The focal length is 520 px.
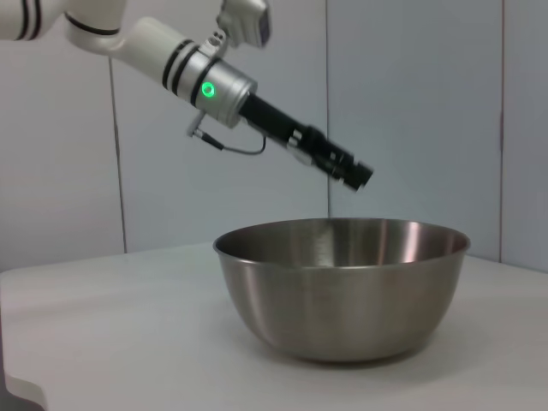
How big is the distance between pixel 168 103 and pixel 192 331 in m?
0.468

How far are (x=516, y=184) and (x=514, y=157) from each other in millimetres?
34

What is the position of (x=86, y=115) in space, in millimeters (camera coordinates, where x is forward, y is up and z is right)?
(800, 140, -297)

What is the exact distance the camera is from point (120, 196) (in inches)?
33.03

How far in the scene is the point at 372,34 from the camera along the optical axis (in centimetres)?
85.9

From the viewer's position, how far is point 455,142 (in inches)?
29.43

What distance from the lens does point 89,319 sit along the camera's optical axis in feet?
1.794

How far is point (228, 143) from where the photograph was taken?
90.9 centimetres

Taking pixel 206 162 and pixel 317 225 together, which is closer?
pixel 317 225

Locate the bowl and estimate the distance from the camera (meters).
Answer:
[342,288], 0.370 meters

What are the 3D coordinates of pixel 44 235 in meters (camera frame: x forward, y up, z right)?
(0.796, -0.043, -0.359)

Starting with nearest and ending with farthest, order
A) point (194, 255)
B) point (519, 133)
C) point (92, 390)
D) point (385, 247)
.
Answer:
point (92, 390) → point (385, 247) → point (519, 133) → point (194, 255)

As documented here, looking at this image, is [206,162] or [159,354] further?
[206,162]

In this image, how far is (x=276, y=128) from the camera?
1.697 ft

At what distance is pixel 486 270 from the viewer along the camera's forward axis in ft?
2.232

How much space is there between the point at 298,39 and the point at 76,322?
0.633 meters

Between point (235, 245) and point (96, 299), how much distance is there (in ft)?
0.727

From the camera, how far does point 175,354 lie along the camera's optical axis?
17.66 inches
